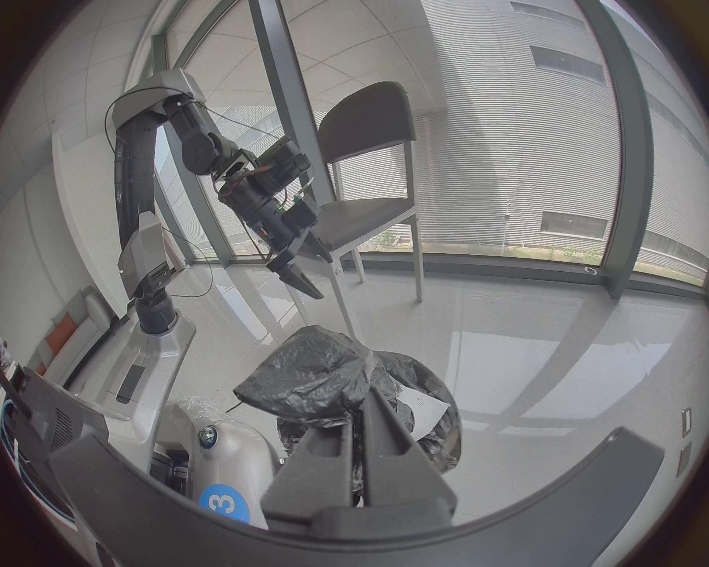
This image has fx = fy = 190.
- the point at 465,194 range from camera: 726 mm
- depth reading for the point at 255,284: 1270 mm
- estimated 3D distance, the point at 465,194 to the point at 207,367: 1435 mm
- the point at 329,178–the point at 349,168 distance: 121 mm
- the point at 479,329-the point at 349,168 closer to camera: the point at 479,329
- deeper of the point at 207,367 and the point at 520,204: the point at 207,367
